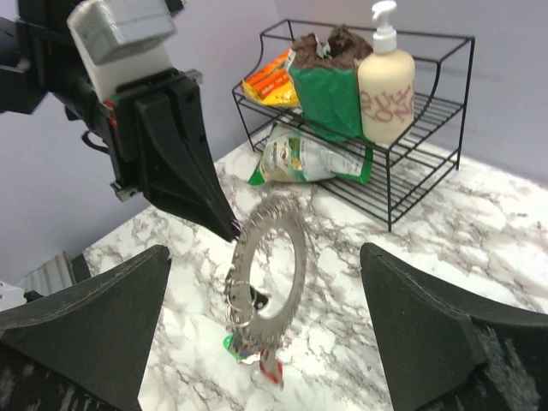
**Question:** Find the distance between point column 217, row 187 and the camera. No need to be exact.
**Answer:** 10 inches

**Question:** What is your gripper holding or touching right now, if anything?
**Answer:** An oval ring-shaped brush.

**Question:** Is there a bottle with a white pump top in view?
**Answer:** Yes, a cream-coloured bottle with a white pump top is in view.

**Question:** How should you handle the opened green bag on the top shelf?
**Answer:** Grip it gently and keep it upright so that nothing inside spills out.

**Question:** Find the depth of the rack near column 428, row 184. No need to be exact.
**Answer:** 25 inches

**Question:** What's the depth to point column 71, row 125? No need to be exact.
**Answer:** 27 inches

